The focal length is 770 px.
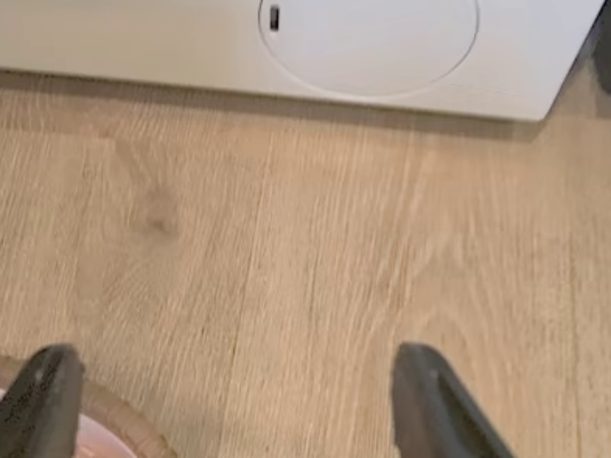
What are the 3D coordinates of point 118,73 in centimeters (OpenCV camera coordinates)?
(-11.3, -9.4, 45.3)

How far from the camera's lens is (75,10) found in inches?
15.96

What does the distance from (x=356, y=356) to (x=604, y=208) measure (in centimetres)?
18.0

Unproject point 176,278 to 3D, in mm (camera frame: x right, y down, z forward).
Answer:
(-75, 29, 436)

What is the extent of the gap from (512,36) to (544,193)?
11.5 cm

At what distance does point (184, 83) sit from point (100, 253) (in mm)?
114

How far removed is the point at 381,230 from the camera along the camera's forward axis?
0.46 metres

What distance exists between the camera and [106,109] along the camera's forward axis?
1.600 ft

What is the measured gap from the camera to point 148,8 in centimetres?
40.1

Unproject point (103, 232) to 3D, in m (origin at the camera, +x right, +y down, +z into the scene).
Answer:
(-0.121, 0.002, 0.446)

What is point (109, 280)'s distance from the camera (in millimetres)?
432

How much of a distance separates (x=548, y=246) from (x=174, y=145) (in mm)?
232

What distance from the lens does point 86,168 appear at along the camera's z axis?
1.532 ft

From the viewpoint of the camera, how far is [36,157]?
1.536ft

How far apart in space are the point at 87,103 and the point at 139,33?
0.291 feet

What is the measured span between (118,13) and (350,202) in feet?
0.57

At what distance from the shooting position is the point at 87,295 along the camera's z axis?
1.400 ft

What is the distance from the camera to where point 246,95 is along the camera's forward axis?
498mm
